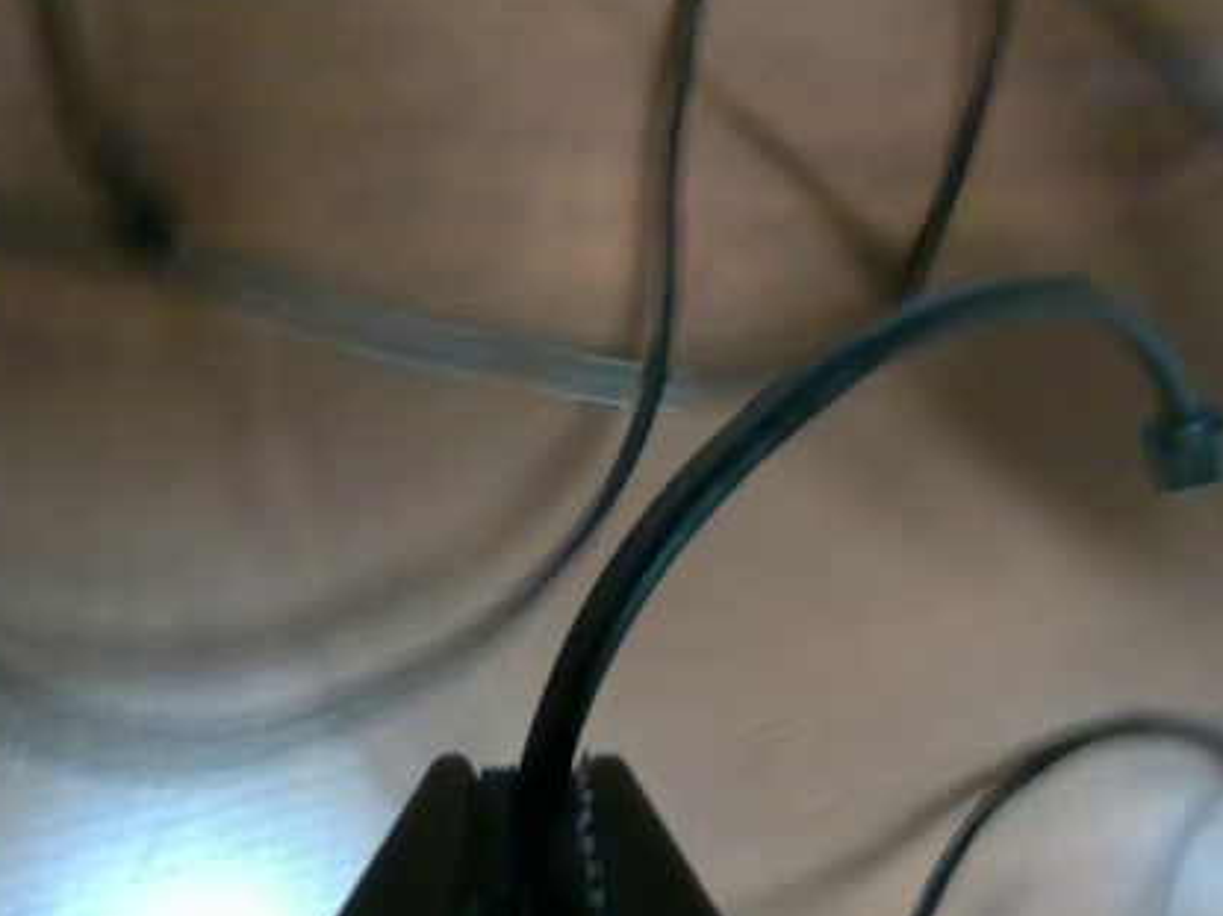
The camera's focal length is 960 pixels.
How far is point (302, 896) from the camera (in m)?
0.20
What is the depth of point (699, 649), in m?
0.24
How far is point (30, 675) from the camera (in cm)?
18.3
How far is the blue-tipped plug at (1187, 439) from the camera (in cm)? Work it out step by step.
Actual span ≈ 2.4 cm
Edges: (1182, 414), (1197, 486)
Span in pixels = √((1197 - 1182)² + (486 - 414)²) = 74 px
Depth = focal length · actual span / span in pixels = 960 · 2.4 / 74 = 31.1 cm
